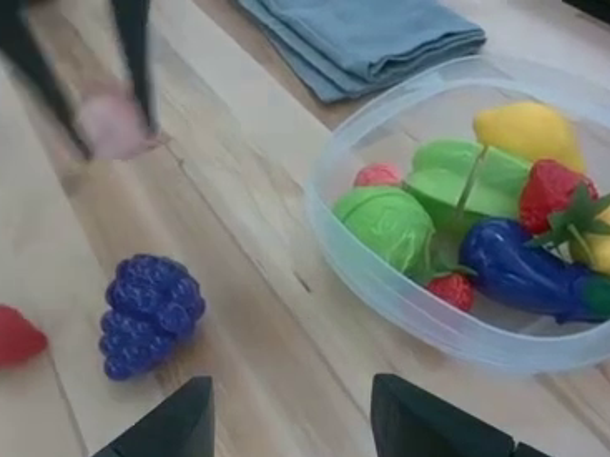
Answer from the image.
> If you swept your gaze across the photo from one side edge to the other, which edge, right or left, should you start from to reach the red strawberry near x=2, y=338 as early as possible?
left
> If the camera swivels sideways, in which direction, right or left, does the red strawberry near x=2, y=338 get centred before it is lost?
left
